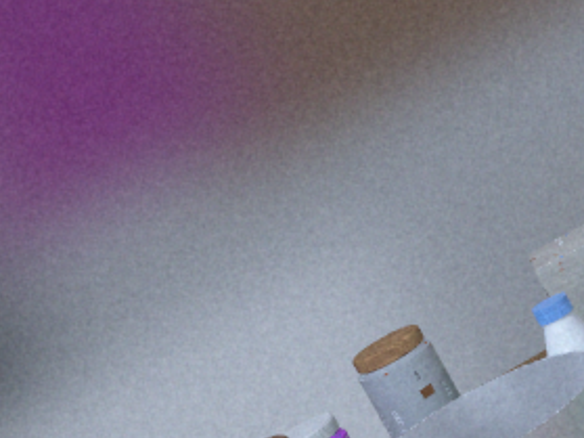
which of the surface at (515, 424) and the surface at (377, 392) does the camera see from farther away
=> the surface at (377, 392)
Compute the depth of the surface at (570, 252) in camera coordinates.
=> 1.27 m
From where this photo was taken, how far away is the surface at (428, 357)?
=> 1.41 m
Checking: how far is the surface at (400, 342) from my camera right now?
=> 1.40 m
What is the distance between the surface at (515, 424) and the surface at (428, 357), measured point to point?
=> 0.25 m
